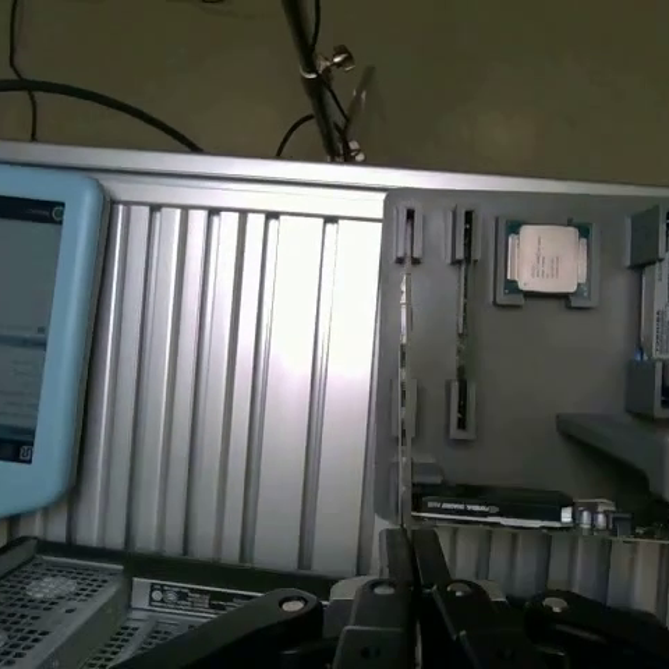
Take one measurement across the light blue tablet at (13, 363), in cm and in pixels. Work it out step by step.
Real span ≈ 21.5 cm
Edges: (13, 166), (13, 513)
Span in pixels = 513 - 166 = 347 px
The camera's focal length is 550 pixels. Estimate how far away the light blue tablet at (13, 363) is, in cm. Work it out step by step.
Depth = focal length × real span / span in pixels = 550 × 21.5 / 347 = 34.1 cm
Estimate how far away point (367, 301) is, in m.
0.369
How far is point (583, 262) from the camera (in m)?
0.346
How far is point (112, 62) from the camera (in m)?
1.227
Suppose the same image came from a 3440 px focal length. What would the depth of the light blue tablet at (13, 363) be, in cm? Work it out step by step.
Depth = focal length × real span / span in pixels = 3440 × 21.5 / 347 = 213.1 cm
